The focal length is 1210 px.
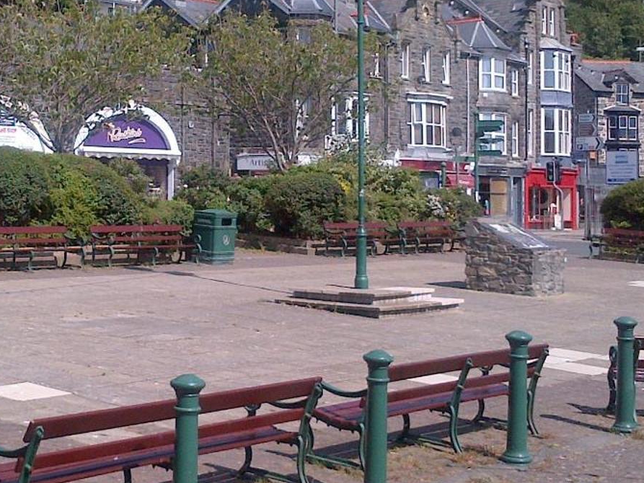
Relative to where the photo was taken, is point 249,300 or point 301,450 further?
point 249,300

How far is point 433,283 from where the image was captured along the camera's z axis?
78.6 ft

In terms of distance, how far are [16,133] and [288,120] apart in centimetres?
896

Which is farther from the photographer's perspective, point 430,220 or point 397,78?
point 397,78

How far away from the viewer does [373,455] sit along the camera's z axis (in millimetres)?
7895

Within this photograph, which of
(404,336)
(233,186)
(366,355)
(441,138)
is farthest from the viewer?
(441,138)

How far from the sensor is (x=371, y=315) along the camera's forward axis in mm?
17936

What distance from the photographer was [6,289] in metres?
19.9

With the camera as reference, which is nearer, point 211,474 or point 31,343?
point 211,474

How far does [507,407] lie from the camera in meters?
11.0

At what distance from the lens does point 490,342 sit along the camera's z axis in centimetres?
1568

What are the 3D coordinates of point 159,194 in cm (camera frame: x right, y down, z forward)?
(-532, -154, 3950)

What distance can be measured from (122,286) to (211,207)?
8763 millimetres

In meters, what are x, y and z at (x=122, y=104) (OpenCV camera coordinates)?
(-4.88, -3.34, 29.35)

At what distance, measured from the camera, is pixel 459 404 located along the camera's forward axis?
32.3ft

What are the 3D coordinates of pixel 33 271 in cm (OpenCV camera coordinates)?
(-565, 60, 2346)

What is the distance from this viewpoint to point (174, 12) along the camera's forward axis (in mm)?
48434

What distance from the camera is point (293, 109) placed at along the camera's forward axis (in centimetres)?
3534

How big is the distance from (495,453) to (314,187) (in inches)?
841

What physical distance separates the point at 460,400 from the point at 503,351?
539 millimetres

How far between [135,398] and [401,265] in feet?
59.4

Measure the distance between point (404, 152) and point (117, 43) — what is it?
26414mm

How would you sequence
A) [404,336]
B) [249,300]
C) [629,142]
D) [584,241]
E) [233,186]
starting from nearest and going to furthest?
1. [404,336]
2. [249,300]
3. [233,186]
4. [584,241]
5. [629,142]
